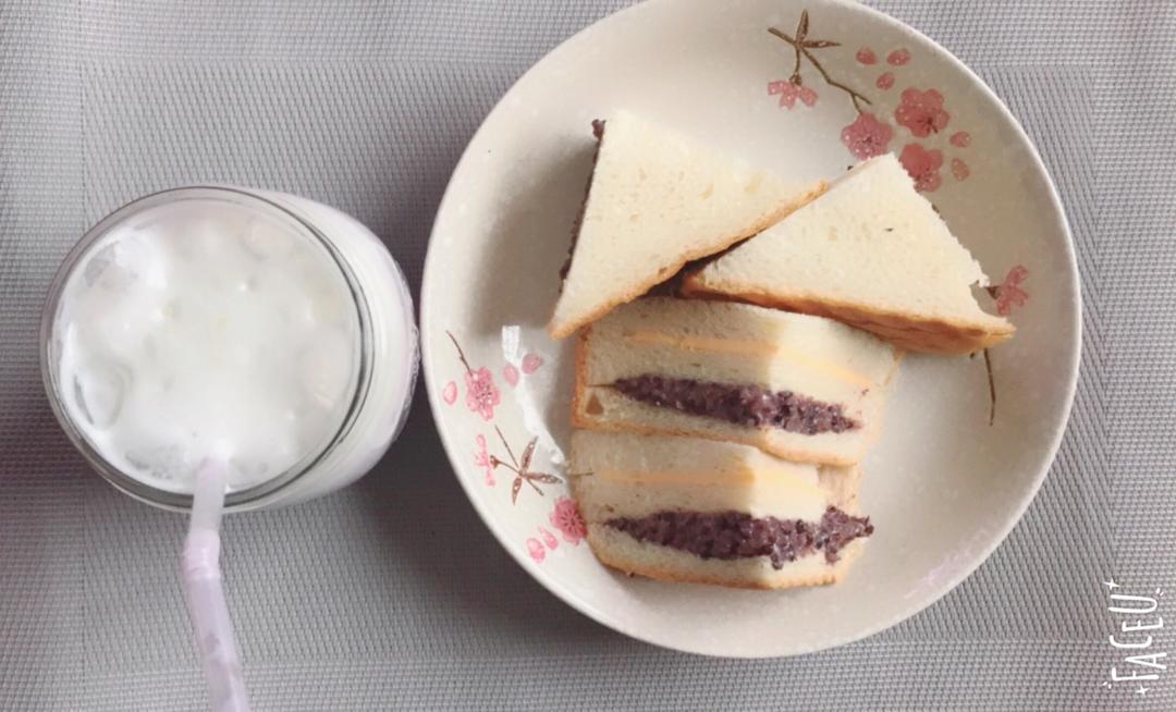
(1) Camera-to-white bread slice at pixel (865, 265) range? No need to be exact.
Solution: 501 millimetres
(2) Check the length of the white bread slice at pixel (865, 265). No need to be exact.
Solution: 105 millimetres
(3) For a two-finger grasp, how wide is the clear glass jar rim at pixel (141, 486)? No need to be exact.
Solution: 93 millimetres
